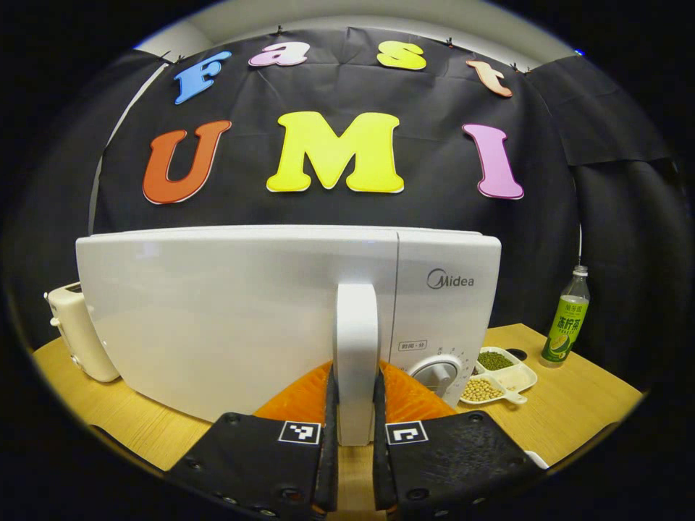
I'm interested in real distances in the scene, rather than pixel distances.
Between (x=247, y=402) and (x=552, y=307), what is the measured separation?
849 millimetres

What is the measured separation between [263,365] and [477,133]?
0.77 meters

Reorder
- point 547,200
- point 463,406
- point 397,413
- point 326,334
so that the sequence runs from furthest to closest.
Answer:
point 547,200
point 463,406
point 326,334
point 397,413

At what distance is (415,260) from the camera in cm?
11.7

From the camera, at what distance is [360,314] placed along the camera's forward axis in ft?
0.35

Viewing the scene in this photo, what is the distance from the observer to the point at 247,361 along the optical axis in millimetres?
130

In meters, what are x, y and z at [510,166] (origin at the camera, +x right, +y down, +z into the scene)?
(0.477, -0.320, 0.508)

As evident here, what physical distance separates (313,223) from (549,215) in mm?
713

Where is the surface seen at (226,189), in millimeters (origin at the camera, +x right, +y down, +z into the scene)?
(-312, -206, 513)

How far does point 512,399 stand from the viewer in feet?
0.64

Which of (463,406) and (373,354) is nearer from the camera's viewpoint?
(373,354)

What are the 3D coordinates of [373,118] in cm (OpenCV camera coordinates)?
(6.4, -43.9, 51.5)

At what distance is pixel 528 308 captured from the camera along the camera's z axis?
20.82 inches

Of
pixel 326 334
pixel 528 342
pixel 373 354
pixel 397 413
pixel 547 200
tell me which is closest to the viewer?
pixel 397 413

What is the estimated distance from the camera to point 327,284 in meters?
0.12

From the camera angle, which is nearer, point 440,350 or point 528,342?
point 440,350

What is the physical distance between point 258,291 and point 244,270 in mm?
15

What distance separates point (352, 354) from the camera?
0.10 metres

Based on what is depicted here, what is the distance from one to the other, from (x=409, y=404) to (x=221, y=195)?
61.8cm

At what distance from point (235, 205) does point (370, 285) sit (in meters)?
0.52

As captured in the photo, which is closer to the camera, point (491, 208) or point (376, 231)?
point (376, 231)

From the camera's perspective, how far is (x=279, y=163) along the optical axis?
515 millimetres

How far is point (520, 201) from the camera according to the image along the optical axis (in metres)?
0.51
